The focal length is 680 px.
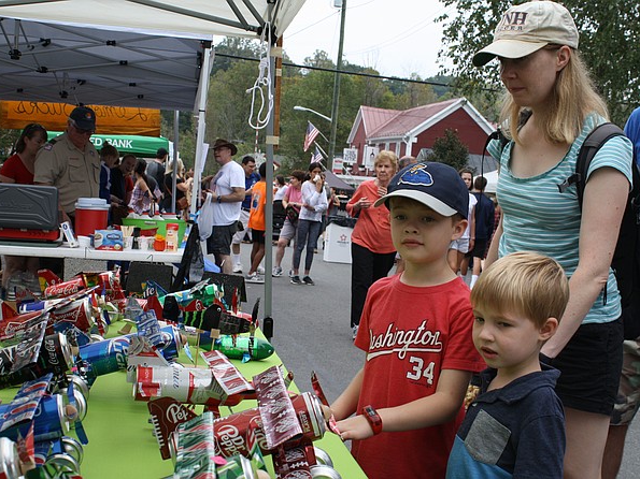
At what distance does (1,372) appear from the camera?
156 centimetres

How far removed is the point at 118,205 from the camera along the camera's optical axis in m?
9.59

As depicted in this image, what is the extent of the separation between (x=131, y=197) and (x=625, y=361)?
998 centimetres

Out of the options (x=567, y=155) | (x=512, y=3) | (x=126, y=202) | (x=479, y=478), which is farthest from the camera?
(x=512, y=3)

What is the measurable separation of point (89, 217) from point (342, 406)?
13.1ft

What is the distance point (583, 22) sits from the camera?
16.0 meters

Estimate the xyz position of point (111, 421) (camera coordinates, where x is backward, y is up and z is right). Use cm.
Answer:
(-181, -48, -55)

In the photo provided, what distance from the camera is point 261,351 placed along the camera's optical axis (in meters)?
2.55

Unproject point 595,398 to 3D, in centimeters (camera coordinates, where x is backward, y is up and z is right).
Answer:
(-204, -47, 82)

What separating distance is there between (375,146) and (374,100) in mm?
19322

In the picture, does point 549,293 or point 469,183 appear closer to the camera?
point 549,293

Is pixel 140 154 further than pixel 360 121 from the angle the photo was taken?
No

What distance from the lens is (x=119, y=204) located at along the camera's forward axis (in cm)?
1010

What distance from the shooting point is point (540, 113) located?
211cm

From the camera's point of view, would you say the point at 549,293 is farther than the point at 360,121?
No

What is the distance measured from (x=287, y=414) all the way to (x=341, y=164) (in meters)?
38.4

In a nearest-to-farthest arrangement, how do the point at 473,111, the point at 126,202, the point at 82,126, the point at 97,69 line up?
the point at 82,126
the point at 97,69
the point at 126,202
the point at 473,111

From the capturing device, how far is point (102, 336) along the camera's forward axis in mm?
2385

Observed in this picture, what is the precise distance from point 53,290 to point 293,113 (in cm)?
6509

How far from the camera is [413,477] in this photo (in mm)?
1840

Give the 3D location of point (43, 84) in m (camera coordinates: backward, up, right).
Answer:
(-8.98, 2.05, -3.65)

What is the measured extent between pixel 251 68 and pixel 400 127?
24.2 m

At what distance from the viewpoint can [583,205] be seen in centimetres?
196
